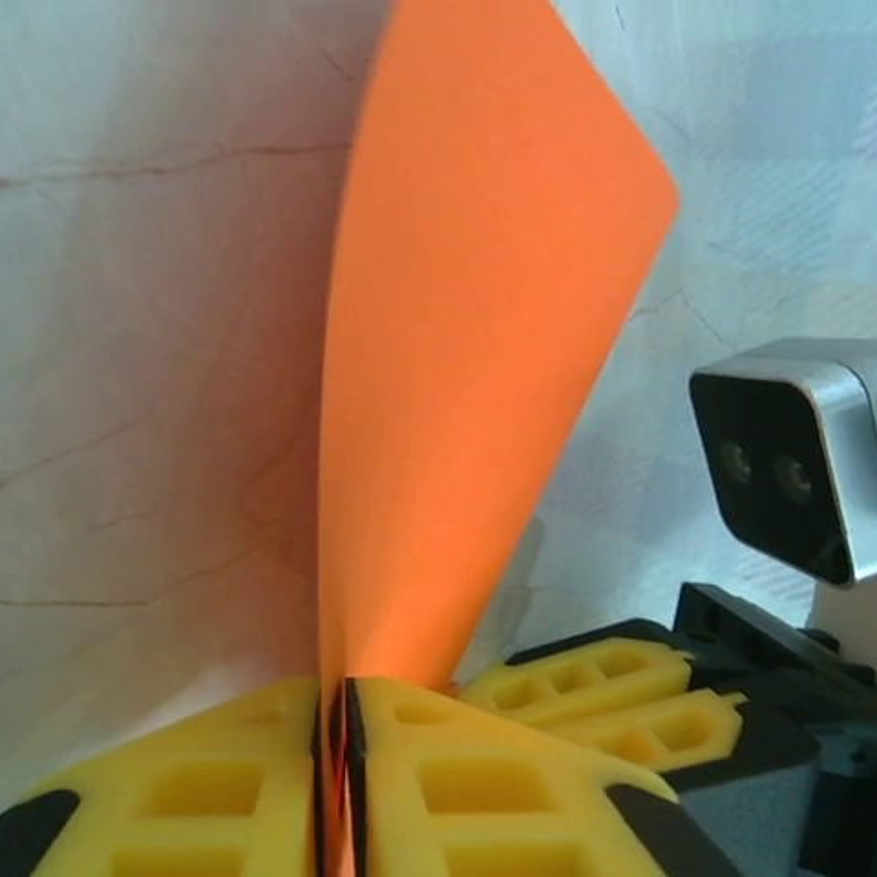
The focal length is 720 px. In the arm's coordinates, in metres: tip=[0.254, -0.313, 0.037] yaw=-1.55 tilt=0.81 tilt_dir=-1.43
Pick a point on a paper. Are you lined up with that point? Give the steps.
Paper: pixel (472, 349)
Spot straight below the gripper: (243, 649)
Offset right in the picture ≈ 0.049 m
Offset up in the picture ≈ 0.037 m
Picture right, in the arm's axes = (cos(yaw), sin(yaw)) = (cos(-1.55), sin(-1.55)) = (0.021, -1.000)
Picture up, in the arm's axes = (-sin(yaw), cos(yaw)) = (1.000, 0.021)
Move = offset right × picture right + offset up × picture up = 0.049 × (0.021, -1.000) + 0.037 × (1.000, 0.021) = (0.038, -0.048) m
Goal = tip + move = (0.254, -0.313) + (0.038, -0.048) = (0.292, -0.361) m
Length of the move = √(0.038² + (-0.048)²) = 0.061 m
Lined up (within 0.02 m)? 0.061 ≥ 0.02, so no
